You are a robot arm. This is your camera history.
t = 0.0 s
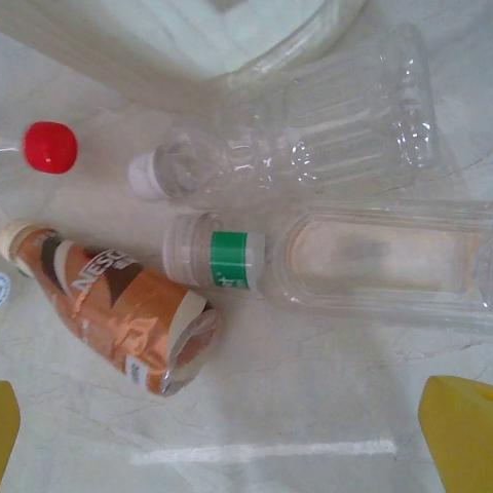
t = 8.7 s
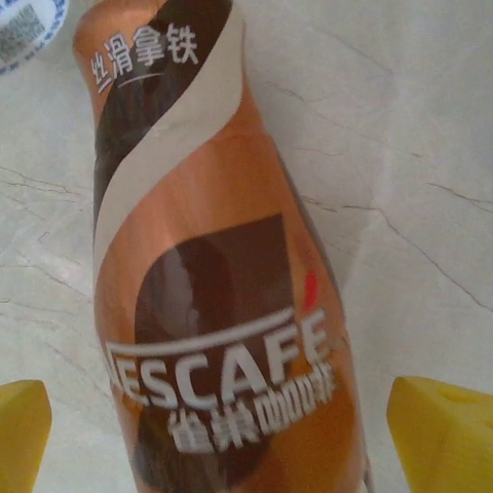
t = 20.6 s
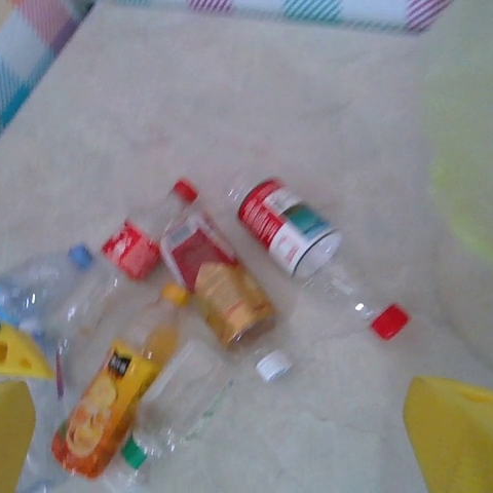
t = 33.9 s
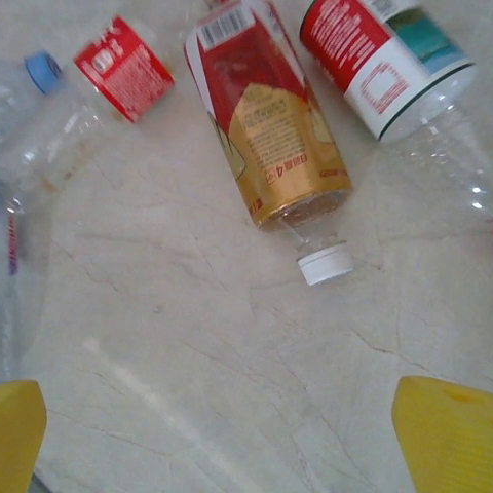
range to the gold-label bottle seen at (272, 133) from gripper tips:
17.6 cm.
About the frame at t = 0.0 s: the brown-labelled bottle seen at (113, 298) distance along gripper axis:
11.3 cm.
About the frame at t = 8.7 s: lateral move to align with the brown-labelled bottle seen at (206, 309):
0.2 cm left.
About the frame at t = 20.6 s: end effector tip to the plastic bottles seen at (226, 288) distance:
29.3 cm.
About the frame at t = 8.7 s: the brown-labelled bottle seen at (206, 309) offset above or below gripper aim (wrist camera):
3.2 cm up.
